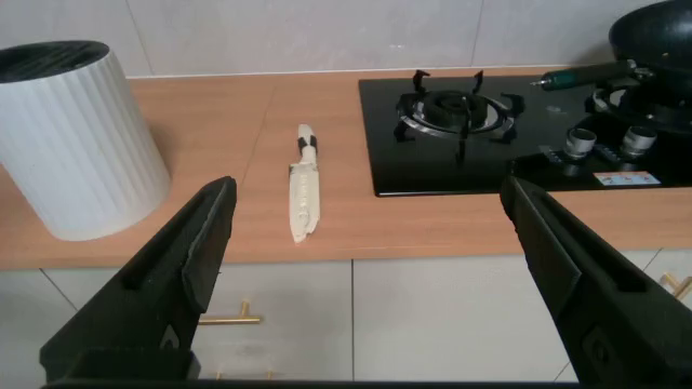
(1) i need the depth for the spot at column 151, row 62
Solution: Roughly 82.7 cm from the viewpoint.
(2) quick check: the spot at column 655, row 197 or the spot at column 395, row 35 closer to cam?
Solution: Closer: the spot at column 655, row 197
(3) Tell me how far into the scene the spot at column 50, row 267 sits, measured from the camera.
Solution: Its depth is about 43.2 cm.
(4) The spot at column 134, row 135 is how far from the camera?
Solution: 44.5 cm, roughly.
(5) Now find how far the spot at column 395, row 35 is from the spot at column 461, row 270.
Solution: Close to 56.2 cm.
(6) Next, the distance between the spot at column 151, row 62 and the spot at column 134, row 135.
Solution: 48.6 cm
